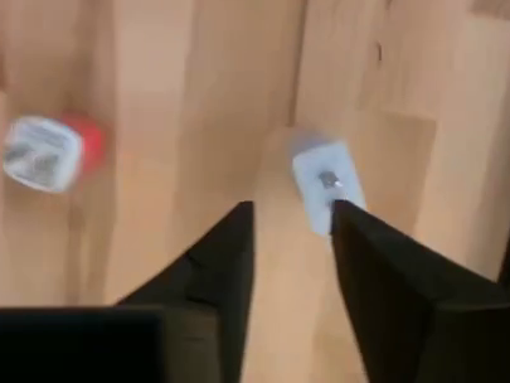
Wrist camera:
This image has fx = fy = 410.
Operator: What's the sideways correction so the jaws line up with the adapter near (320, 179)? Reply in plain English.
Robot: For the adapter near (320, 179): 1.3 cm right.
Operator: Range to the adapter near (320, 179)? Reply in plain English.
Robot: The camera is 17.0 cm from the adapter near (320, 179).
